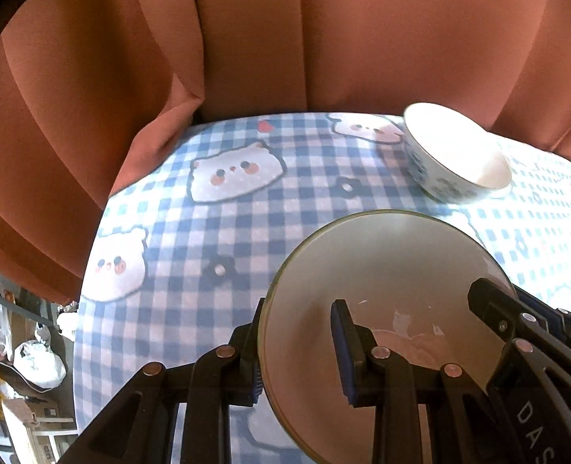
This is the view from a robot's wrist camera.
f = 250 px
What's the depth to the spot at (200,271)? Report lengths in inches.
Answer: Around 7.7 in.
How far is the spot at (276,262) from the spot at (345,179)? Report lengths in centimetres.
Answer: Roughly 11.2 cm.
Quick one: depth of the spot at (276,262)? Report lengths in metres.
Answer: The camera is 0.198 m from the spot at (276,262).
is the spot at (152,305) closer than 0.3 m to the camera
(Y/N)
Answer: Y
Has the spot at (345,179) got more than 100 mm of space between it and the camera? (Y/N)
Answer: Y
